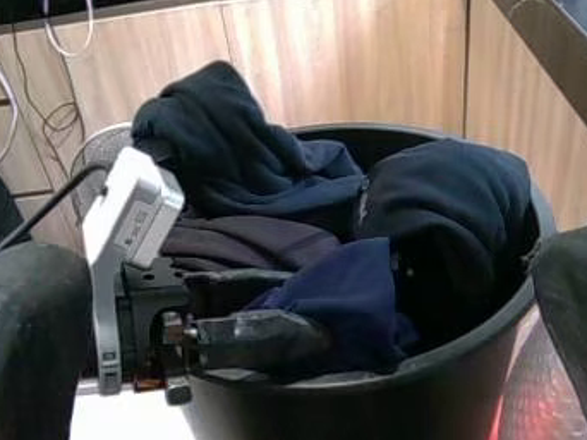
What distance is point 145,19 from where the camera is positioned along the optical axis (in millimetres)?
1258

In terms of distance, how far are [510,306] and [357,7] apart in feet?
3.21

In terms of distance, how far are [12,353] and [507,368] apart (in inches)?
14.00

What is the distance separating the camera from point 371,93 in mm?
1328

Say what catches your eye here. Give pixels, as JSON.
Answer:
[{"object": "round black plastic bucket", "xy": [347, 439]}]

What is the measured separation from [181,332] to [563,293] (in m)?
0.24

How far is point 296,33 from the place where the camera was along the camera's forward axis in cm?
127.5

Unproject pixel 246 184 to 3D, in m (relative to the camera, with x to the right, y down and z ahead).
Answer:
(-0.033, -0.024, 0.486)

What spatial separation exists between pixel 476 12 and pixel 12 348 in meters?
1.24

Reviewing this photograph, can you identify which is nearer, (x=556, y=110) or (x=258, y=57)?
(x=556, y=110)

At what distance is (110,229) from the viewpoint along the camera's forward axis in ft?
0.96

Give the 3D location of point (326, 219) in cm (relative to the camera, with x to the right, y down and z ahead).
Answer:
(2.3, 0.0, 48.6)

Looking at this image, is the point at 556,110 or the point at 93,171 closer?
the point at 93,171

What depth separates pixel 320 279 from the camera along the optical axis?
354mm

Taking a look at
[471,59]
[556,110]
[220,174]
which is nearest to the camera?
[220,174]

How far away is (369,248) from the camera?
0.36 metres

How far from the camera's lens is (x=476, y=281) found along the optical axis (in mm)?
412

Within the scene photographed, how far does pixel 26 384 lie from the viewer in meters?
0.07
